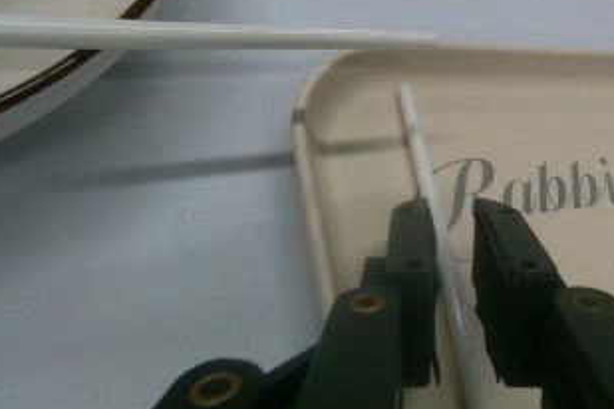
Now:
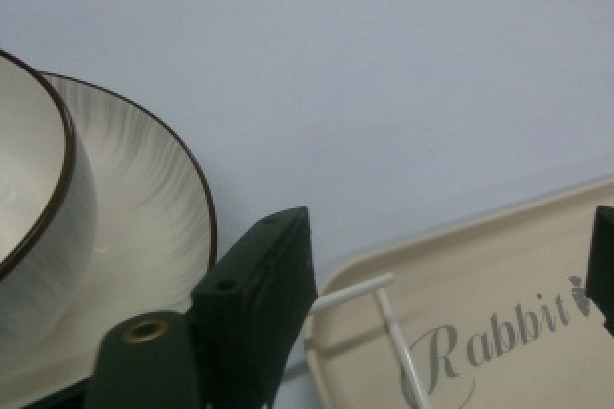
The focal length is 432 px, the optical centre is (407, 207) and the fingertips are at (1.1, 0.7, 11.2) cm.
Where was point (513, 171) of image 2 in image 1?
[594, 26]
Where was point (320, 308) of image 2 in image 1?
[323, 85]
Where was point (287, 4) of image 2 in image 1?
out of view
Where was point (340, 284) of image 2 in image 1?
[351, 66]
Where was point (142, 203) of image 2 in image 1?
out of view
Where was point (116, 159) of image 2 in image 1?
out of view
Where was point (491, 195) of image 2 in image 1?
[564, 42]
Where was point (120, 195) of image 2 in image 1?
out of view
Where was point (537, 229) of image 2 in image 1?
out of view
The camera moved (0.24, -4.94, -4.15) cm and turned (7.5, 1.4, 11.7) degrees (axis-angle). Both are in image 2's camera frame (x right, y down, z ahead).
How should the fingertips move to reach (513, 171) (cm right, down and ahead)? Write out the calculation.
Same point in image 1: (594, 26)
Lens distortion: small
Corrected for the turn = (594, 26) rotated by (-7.5, -1.4, -11.7) degrees = (540, 60)
Disparity in y = 60 − 171 = -111 px
Pixels from centre = 60 − 207 = -147 px
Depth = (focal length × move down − pixels from centre × move ahead) / disparity = (432 × (-4.94) − (-147) × (-4.15)) / (-111) = (-2134.08 − 610.05) / (-111) = -2744.13 / (-111) = 24.7 cm
Right of the camera = (x − centre x) × depth / focal length = (513 − 407) × 24.7 / 432 = 6.1 cm
Down from the camera = (y − centre y) × depth / focal length = (171 − 207) × 24.7 / 432 = -2.1 cm
From the fingertips = (right, down, depth) − fingertips = (6.1, -2.1, 24.7) − (1.1, 0.7, 11.2) = (5.0, -2.8, 13.5) cm
Between the fingers? no
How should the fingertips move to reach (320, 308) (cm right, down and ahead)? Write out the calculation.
Same point in image 1: (323, 85)
Lens distortion: small
Corrected for the turn = (323, 85) rotated by (-7.5, -1.4, -11.7) degrees = (297, 163)
Disparity in y = 163 − 308 = -145 px
Pixels from centre = 163 − 207 = -44 px
Depth = (focal length × move down − pixels from centre × move ahead) / disparity = (432 × (-4.94) − (-44) × (-4.15)) / (-145) = (-2134.08 − 182.6) / (-145) = -2316.68 / (-145) = 16.0 cm
Right of the camera = (x − centre x) × depth / focal length = (320 − 407) × 16.0 / 432 = -3.2 cm
Down from the camera = (y − centre y) × depth / focal length = (308 − 207) × 16.0 / 432 = 3.7 cm
From the fingertips = (right, down, depth) − fingertips = (-3.2, 3.7, 16.0) − (1.1, 0.7, 11.2) = (-4.3, 3.0, 4.8) cm
Between the fingers? no
